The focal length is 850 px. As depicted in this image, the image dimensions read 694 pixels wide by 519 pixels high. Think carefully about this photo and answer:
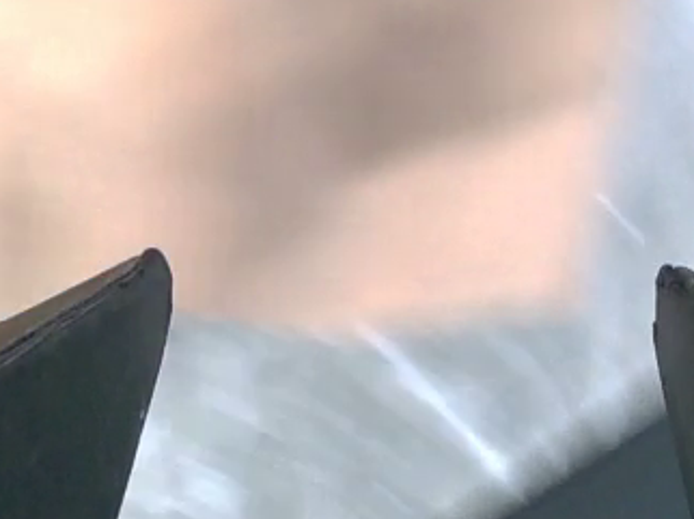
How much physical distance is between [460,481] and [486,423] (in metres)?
0.022

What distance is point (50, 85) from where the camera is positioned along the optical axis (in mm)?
222

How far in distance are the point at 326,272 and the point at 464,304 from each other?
1.93 inches

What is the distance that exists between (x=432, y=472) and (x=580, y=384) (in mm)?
62

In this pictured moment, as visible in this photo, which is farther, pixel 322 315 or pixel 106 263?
pixel 322 315

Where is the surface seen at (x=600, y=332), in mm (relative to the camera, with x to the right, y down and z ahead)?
(91, 26, 297)

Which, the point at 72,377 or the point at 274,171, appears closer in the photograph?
the point at 72,377

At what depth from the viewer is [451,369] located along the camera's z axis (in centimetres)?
28.4

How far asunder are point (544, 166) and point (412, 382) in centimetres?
8.3

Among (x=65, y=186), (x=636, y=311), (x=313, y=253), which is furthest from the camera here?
(x=636, y=311)

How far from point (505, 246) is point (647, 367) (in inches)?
3.22

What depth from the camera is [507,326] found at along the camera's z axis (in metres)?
0.285

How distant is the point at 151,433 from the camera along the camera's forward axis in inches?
10.25

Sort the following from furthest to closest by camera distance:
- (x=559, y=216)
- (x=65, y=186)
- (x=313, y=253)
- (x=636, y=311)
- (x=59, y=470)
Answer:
(x=636, y=311)
(x=559, y=216)
(x=313, y=253)
(x=65, y=186)
(x=59, y=470)

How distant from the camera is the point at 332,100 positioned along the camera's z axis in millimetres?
244

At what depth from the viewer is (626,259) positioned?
29.1 cm

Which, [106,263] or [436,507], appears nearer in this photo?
[106,263]

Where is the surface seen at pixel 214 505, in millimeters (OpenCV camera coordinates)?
(-40, 75, 274)

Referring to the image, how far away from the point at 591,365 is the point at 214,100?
0.163 m

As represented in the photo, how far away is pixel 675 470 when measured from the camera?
12.80 inches

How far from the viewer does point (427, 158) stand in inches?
10.14

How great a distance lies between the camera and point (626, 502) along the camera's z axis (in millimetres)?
323

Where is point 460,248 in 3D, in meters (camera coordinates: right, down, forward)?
(0.037, -0.004, 0.270)
